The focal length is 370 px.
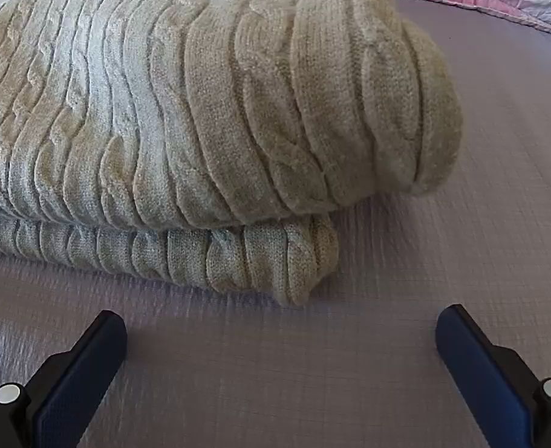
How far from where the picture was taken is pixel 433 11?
24.3 centimetres

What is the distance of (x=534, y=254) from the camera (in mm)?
123

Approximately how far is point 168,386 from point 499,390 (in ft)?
0.302

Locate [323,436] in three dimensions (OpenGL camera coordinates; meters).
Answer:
(0.014, -0.062, -0.096)

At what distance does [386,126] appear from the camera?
7.7 centimetres

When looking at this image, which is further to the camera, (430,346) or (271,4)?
(430,346)

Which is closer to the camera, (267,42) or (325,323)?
(267,42)

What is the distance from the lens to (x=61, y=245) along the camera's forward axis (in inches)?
4.63

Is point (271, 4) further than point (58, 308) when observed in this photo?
No

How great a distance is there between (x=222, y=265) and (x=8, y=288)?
94 mm

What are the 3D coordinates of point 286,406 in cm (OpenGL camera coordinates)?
(0.3, -5.4, -10.1)

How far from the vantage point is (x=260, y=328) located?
0.115m

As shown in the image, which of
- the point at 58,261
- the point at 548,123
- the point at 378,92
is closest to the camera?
the point at 378,92

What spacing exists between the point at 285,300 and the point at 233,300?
21 millimetres

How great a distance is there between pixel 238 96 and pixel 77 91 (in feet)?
0.231

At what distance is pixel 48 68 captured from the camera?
121 millimetres

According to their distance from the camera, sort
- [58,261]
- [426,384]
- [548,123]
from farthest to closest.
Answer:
1. [548,123]
2. [58,261]
3. [426,384]

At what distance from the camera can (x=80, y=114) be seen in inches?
4.29

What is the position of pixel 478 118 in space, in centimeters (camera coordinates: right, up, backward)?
(10.5, 5.4, -16.7)

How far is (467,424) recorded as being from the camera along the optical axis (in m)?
0.093

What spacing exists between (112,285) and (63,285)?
0.021 m

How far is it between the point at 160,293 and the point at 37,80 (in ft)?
0.324

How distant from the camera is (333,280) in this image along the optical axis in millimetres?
123
